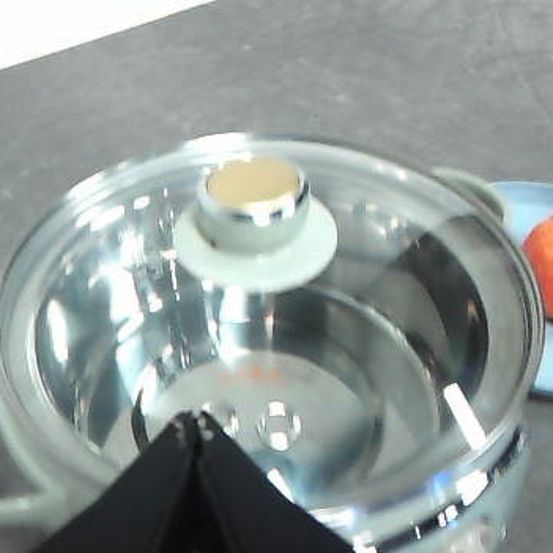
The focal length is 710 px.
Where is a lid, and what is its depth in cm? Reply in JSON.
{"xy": [364, 375], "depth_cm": 39.9}
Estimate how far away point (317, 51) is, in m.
0.746
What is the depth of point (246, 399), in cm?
40.6
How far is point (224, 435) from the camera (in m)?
0.116
